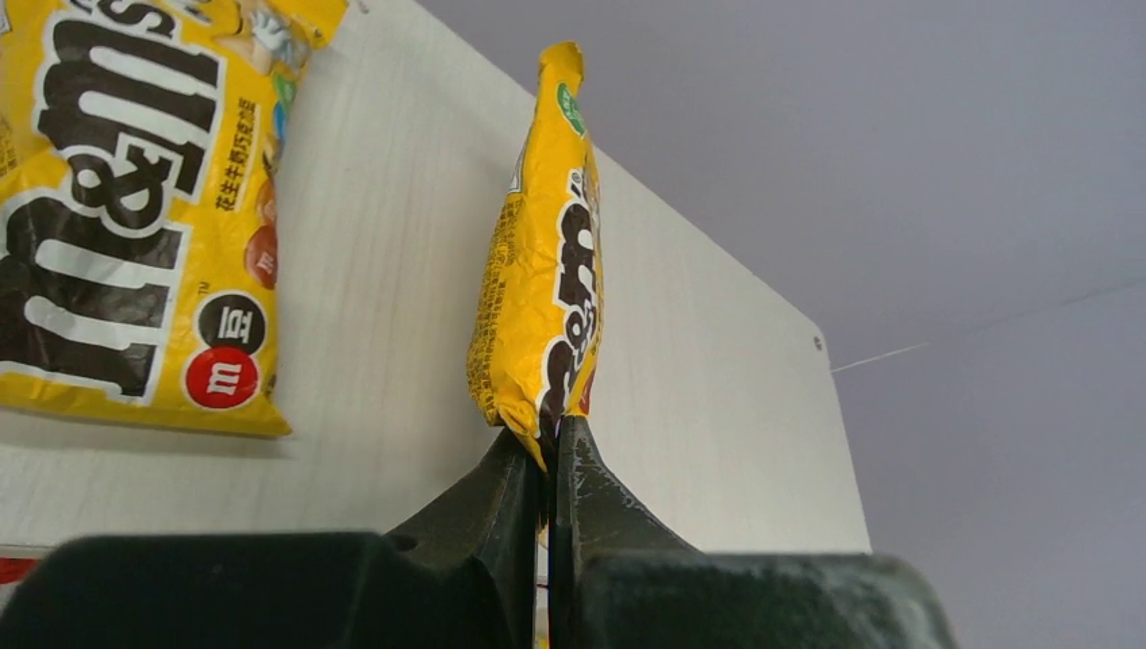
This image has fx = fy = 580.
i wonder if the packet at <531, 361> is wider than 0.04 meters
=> No.
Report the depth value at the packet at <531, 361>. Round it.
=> It's 5 inches away.
